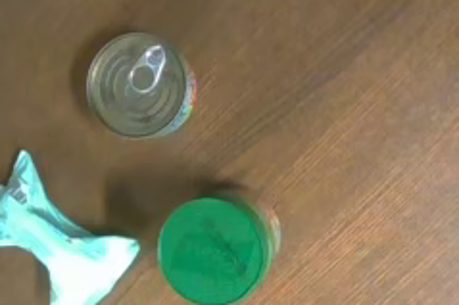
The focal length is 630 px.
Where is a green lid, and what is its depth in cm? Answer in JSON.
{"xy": [216, 246], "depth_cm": 37.3}
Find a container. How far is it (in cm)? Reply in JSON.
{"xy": [139, 79], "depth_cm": 44.7}
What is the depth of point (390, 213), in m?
0.424
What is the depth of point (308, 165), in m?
0.441
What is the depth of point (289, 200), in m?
0.444
